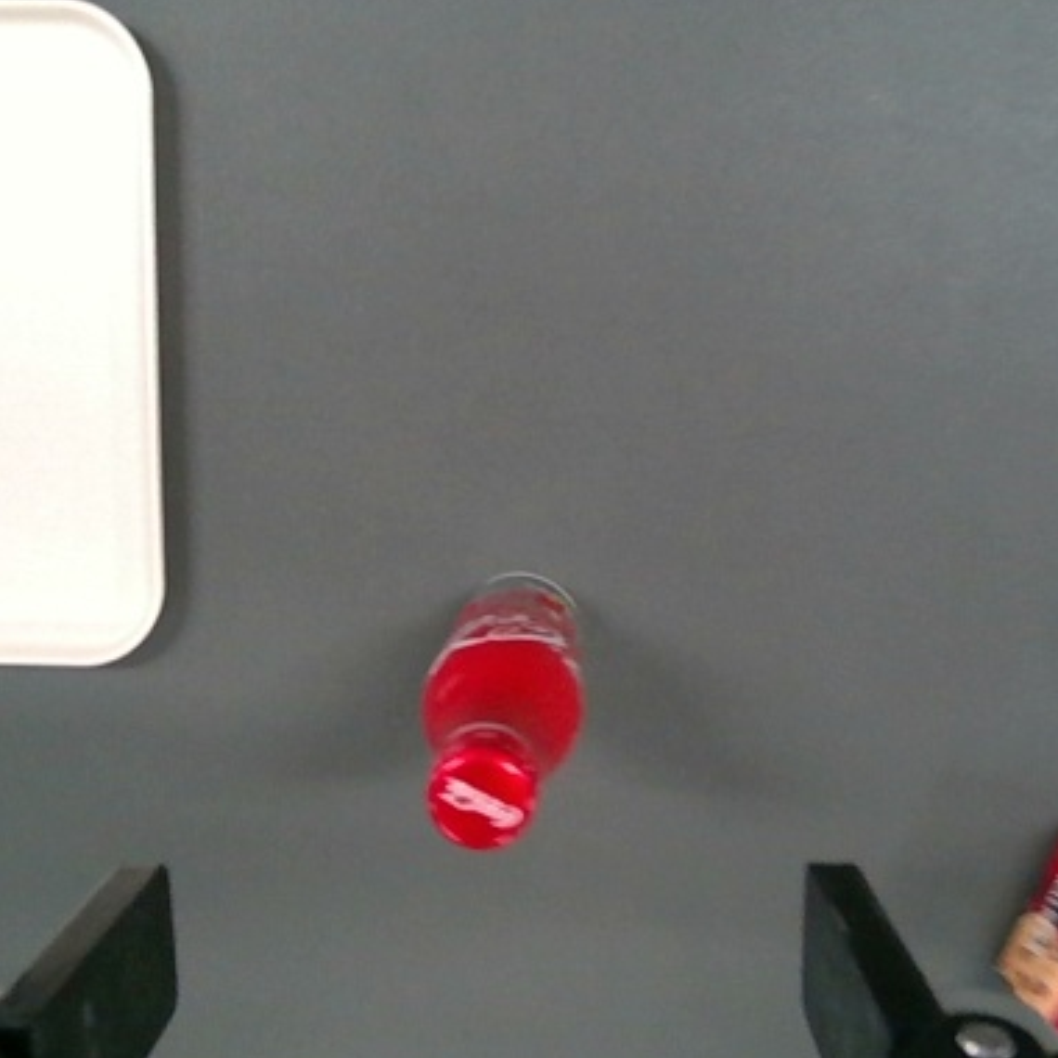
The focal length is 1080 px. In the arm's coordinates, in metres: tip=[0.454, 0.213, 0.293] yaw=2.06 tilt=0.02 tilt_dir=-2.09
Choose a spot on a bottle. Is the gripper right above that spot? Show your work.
Bottle: pixel (505, 708)
Going straight down, the gripper lands at: (532, 567)
Error right in the picture ≈ -0.004 m
Error up in the picture ≈ -0.020 m
Picture right, in the arm's axes = (cos(yaw), sin(yaw)) = (cos(2.06), sin(2.06)) = (-0.470, 0.883)
Picture up, in the arm's axes = (-sin(yaw), cos(yaw)) = (-0.883, -0.470)
Move = error right · picture right + error up · picture up = -0.004 · (-0.470, 0.883) + (-0.020) · (-0.883, -0.470) = (0.020, 0.006) m
Goal = tip + move = (0.454, 0.213) + (0.020, 0.006) = (0.474, 0.219) m
Length of the move = √(0.020² + 0.006²) = 0.021 m
Lined up (within 0.02 m)? 0.021 ≥ 0.02, so no
